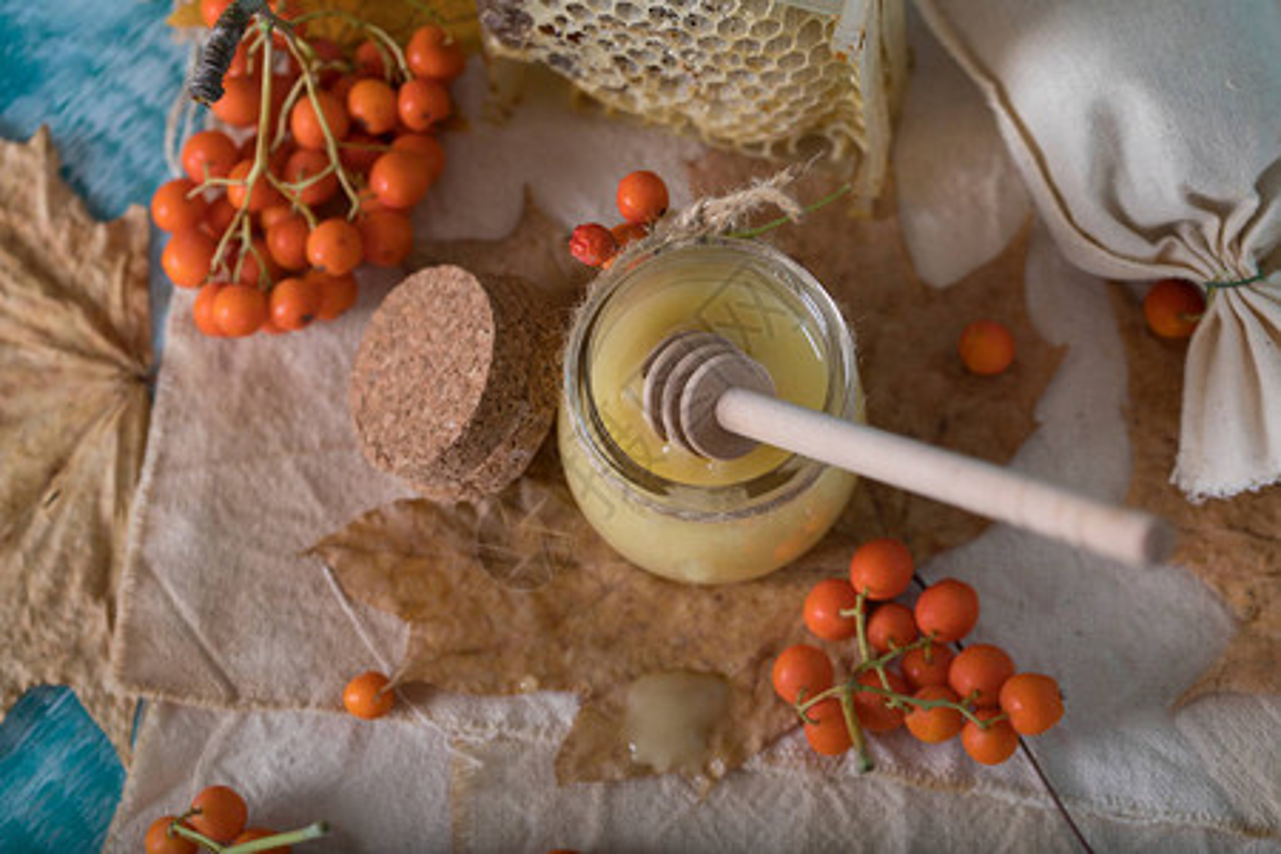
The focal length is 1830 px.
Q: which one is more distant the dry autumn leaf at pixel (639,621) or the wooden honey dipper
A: the dry autumn leaf
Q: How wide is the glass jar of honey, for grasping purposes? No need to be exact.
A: 76 mm
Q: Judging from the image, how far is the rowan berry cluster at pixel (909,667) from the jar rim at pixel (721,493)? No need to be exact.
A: 89 mm
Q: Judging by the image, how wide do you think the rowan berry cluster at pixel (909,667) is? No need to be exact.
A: 71 mm
